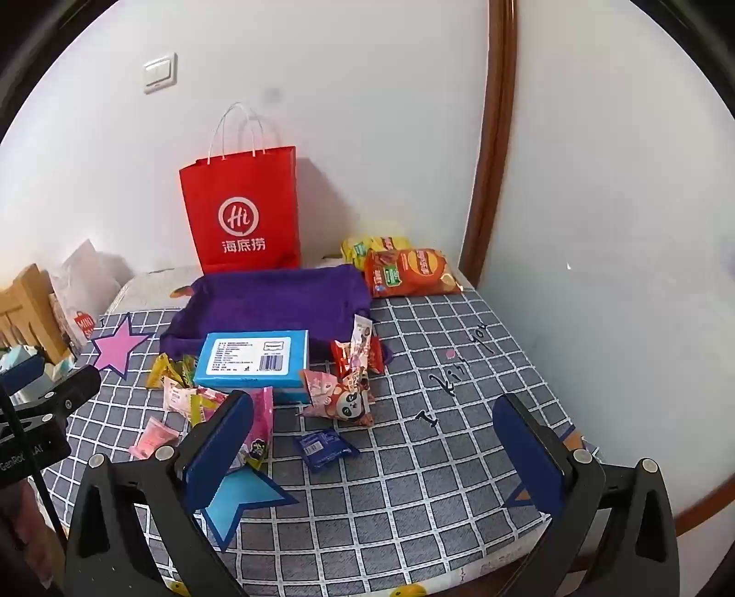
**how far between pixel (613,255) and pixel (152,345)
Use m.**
0.842 m

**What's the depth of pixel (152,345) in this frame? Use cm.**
40.6 cm

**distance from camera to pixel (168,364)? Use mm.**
321 mm

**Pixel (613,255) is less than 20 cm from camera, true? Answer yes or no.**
no

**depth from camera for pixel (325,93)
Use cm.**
46.4 cm

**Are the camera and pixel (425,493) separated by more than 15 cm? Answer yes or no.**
yes

